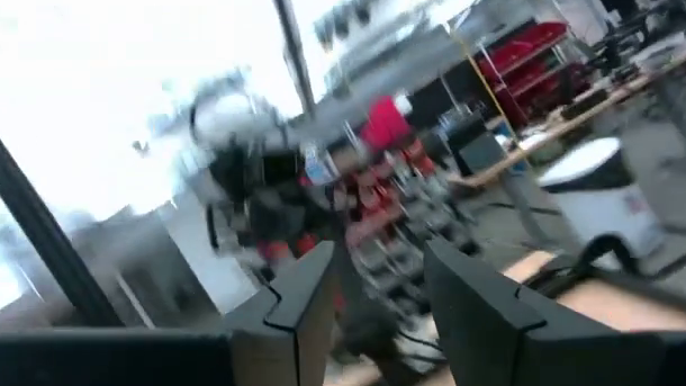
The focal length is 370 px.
I'm trying to figure out if the surface at x=294, y=279 or the surface at x=514, y=6 is closer to the camera. Which? Answer in a sentence.
The surface at x=294, y=279 is nearer the lens.
Judging by depth only, is the surface at x=23, y=8 nearer to the viewer than the surface at x=382, y=93?
Yes
What's the depth of the surface at x=412, y=248 in this frame? Answer in a sentence.
It's 7.3 ft away.
